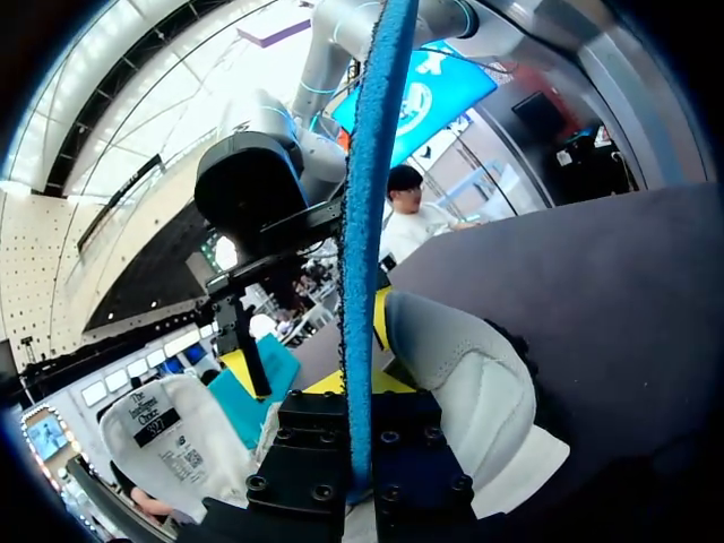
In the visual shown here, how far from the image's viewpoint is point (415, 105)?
1.257 meters

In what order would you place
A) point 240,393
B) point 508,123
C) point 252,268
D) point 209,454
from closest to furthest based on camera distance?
1. point 209,454
2. point 252,268
3. point 240,393
4. point 508,123

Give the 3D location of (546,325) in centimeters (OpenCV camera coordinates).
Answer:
(15.9, 4.1, 15.5)

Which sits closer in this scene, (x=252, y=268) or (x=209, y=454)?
(x=209, y=454)

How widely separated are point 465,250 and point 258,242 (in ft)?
1.463

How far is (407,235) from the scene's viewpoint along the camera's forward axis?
1.345 metres

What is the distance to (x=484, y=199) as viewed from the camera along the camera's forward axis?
256.0 cm

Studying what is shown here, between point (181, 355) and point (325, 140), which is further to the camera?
point (181, 355)

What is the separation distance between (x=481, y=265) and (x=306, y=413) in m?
0.378

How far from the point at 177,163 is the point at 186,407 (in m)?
6.380

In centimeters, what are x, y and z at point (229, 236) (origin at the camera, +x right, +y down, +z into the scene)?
(-9.7, -2.9, 15.6)

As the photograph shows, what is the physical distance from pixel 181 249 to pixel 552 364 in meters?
6.986

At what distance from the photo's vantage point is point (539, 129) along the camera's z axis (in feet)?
3.730

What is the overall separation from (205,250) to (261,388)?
6394mm

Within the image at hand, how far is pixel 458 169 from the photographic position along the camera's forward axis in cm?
332.1

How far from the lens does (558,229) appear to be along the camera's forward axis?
0.244 meters

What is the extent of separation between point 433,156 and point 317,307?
299.9cm

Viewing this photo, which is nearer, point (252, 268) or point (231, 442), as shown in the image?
point (231, 442)

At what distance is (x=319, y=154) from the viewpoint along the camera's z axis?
289 millimetres

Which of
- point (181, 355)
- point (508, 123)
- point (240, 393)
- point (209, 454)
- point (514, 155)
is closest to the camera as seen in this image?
point (209, 454)

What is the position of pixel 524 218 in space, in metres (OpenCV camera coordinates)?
(0.311, -0.110, 0.367)

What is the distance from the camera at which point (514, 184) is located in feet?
4.868

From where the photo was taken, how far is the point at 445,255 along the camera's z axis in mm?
583
